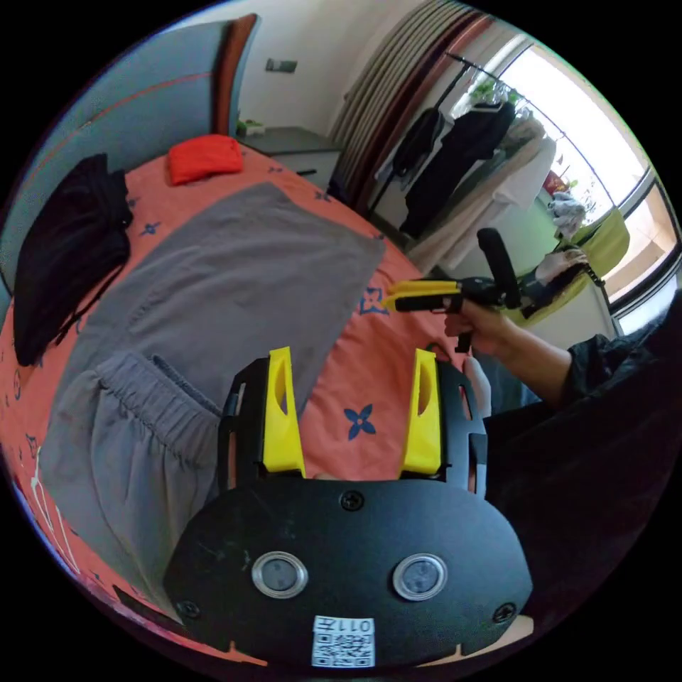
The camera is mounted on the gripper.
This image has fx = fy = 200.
- is the surface at [243, 249] further away than 0.6 m from cam
Reply YES or NO.
- NO
- How far does the camera sit from the surface at [277, 459]?
- 0.063 m or so.
- Compared with the surface at [422, 226], is the surface at [315, 191] closer to the camera? Reply YES or NO.
- YES
- How far away from the viewer does the surface at [373, 405] sit?
- Close to 0.268 m.
- ok so the surface at [275, 329] and the surface at [386, 525], which one is further away from the camera in this shot
- The surface at [275, 329] is farther.
- Next, the distance between the surface at [277, 459] and the surface at [315, 191].
- About 0.555 m, straight-line.
- Could you work out the distance between the surface at [386, 525] and the surface at [243, 249]?
- About 0.352 m apart.
